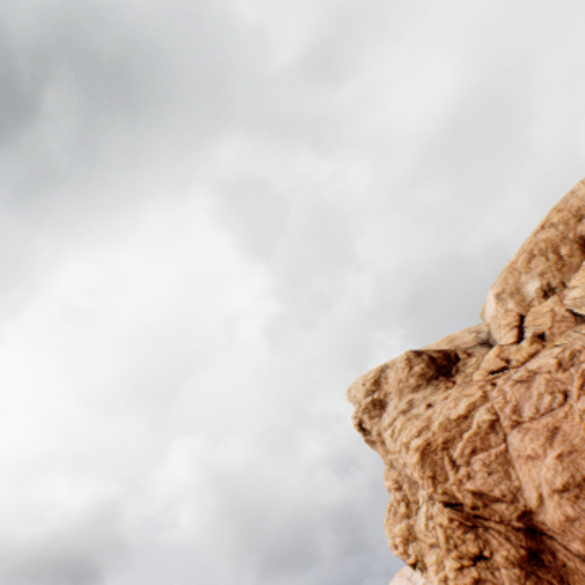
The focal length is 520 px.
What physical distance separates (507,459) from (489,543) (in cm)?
460

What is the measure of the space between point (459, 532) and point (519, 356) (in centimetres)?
1157

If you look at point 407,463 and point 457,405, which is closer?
point 457,405

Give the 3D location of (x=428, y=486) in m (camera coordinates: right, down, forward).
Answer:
(7.34, 10.69, 29.58)

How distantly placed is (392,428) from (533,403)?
11.5m

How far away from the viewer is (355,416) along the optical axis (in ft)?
147

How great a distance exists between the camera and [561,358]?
27.5 metres

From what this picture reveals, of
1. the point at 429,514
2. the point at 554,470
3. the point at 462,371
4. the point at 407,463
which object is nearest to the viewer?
the point at 554,470

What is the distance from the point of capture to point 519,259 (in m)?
39.2

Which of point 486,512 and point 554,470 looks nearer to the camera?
point 554,470

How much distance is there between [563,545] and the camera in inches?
1020

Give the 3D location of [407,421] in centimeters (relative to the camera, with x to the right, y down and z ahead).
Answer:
(775, 894, 3692)

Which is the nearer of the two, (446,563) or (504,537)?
(504,537)

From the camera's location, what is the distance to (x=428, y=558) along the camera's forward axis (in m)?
32.2

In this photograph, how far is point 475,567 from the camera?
28635mm

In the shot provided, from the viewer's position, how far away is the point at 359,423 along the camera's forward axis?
4441 cm

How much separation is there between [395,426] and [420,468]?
7.63 m

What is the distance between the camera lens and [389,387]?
4389cm

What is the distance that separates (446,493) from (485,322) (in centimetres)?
1771

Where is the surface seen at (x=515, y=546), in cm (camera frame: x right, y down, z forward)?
(1089, 1261, 2729)

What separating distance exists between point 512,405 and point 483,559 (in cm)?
810

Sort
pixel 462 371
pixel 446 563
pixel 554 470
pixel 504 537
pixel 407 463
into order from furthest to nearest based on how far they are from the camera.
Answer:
pixel 462 371 → pixel 407 463 → pixel 446 563 → pixel 504 537 → pixel 554 470

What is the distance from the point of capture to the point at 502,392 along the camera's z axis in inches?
1165
